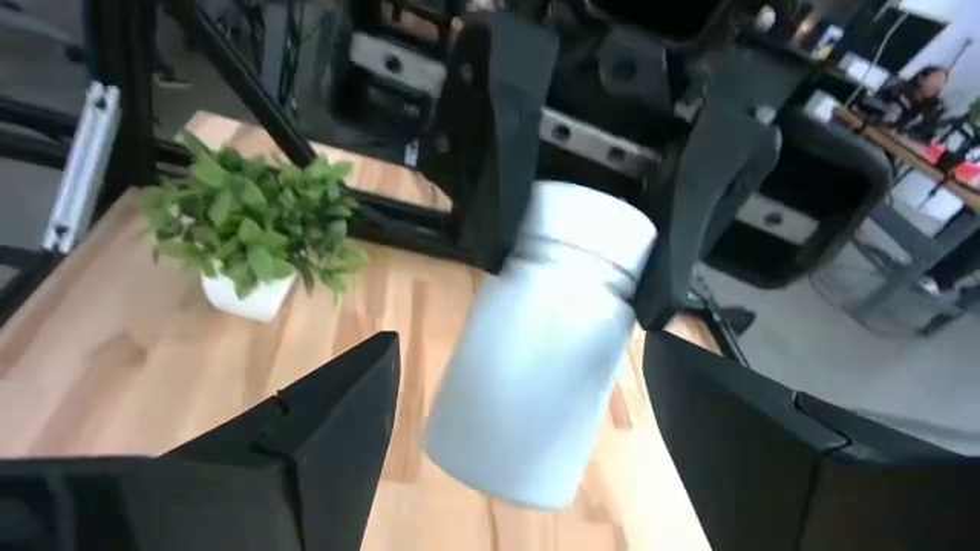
If the camera were focused on the small green plant @ [247, 219], would switching to the bottle @ [522, 397] mean focusing farther away?
Answer:
no
Is a leftward sweep from the image centre the one that risks meeting the small green plant @ [247, 219]?
Answer:
yes
Suppose the small green plant @ [247, 219] moved straight down the image without any sideways drift. Would it end up in the left half of the frame?
Answer:
yes
If the photo is revealed on screen with a downward wipe, which of the bottle @ [522, 397] or the small green plant @ [247, 219] shows up first?
Answer:
the small green plant
